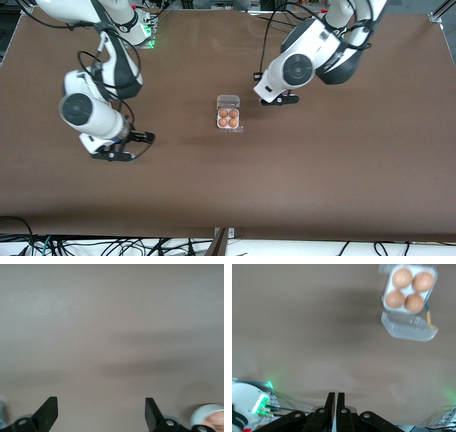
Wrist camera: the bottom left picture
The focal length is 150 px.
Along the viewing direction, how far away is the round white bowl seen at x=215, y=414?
Approximately 0.371m.
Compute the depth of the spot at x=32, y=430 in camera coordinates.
About 0.099m from the camera.
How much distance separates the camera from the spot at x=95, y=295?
Maybe 0.355m.
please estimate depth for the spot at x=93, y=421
Estimated at 0.420m.
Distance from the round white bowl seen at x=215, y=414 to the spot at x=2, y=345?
That's roughly 0.560m.
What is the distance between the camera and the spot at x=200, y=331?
Estimated at 0.376m.
